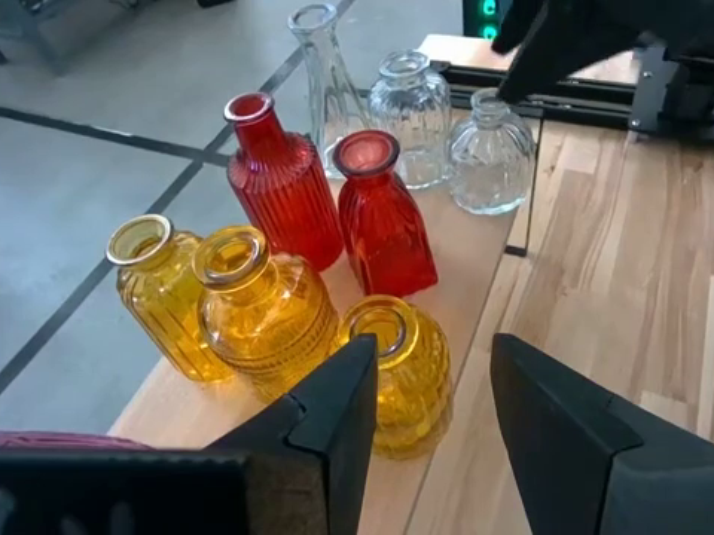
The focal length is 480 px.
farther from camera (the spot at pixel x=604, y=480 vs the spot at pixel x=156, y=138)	the spot at pixel x=156, y=138
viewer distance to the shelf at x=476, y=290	322 millimeters
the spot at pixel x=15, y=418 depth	1597 millimeters
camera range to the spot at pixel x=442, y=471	394 millimeters
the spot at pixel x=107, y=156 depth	2468 millimeters
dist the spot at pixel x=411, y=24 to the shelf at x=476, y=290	2974 millimeters
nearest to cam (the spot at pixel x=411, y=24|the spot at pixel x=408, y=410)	the spot at pixel x=408, y=410
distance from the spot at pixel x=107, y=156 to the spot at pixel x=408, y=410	2641 millimeters
